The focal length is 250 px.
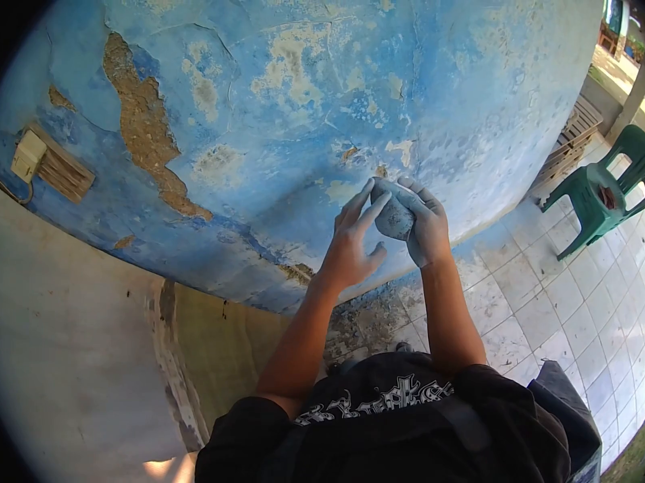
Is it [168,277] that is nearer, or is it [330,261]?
[330,261]

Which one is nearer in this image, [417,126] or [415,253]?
[415,253]

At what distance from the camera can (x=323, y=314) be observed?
382 mm

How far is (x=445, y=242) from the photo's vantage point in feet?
1.13

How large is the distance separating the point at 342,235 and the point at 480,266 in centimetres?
135.1

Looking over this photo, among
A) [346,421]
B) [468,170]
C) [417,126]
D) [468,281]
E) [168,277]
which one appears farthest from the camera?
[468,281]

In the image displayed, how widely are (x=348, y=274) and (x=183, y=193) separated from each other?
1.125 feet

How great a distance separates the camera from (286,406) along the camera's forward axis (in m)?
0.30

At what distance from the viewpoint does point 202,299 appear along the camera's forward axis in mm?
737

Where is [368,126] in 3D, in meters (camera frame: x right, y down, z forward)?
(0.088, -0.232, 0.451)

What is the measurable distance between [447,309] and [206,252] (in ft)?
1.83

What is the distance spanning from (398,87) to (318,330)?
45.7 centimetres

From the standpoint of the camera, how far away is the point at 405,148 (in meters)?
0.54

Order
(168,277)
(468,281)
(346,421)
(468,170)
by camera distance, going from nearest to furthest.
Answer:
(346,421) → (168,277) → (468,170) → (468,281)

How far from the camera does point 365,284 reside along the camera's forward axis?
4.352ft

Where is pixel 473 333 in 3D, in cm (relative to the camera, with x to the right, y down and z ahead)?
(25.5, 15.7, 34.4)

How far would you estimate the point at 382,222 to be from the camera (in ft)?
1.30

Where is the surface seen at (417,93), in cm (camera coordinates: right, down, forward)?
(18.0, -29.7, 40.1)

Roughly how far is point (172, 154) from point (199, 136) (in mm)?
58

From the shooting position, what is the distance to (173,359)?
0.51 meters

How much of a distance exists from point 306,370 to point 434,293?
9.37 inches

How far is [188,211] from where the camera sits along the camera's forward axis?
0.46m
